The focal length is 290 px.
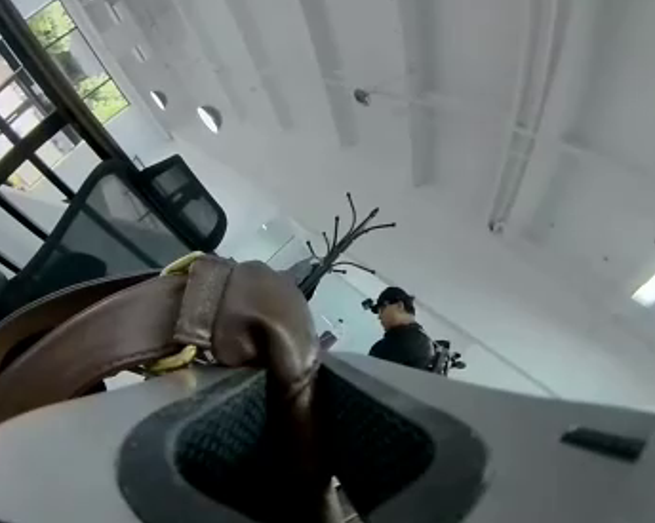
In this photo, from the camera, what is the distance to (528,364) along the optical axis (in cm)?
262.8

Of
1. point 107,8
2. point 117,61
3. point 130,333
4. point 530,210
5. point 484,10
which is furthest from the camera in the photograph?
point 117,61

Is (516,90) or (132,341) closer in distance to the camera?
(132,341)

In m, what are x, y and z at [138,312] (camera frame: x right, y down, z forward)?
(-0.071, 0.022, 0.096)

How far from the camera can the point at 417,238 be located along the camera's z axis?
3733mm

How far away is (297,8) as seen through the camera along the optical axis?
2.54 m

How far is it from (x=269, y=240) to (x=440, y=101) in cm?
355.6

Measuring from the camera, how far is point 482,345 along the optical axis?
9.494 feet

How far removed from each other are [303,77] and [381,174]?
1780 millimetres

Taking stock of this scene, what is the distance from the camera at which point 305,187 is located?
4.83 metres

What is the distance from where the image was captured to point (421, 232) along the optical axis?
3724mm

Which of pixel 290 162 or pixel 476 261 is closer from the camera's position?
pixel 476 261

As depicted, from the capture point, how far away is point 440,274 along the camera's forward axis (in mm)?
3470

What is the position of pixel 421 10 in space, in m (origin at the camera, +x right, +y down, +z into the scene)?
(0.903, -2.120, 1.879)

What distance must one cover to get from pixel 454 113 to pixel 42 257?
10.530ft

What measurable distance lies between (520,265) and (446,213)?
1095 millimetres

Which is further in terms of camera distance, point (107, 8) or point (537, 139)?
point (107, 8)

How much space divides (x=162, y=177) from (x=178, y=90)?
5776mm

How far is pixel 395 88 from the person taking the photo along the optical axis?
2798 mm

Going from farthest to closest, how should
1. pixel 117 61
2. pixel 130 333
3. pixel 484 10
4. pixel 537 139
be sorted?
1. pixel 117 61
2. pixel 537 139
3. pixel 484 10
4. pixel 130 333

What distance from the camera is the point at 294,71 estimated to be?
11.155 ft

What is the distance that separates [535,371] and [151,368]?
342.5 centimetres

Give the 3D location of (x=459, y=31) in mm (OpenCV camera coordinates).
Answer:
(1186, -1856, 1850)
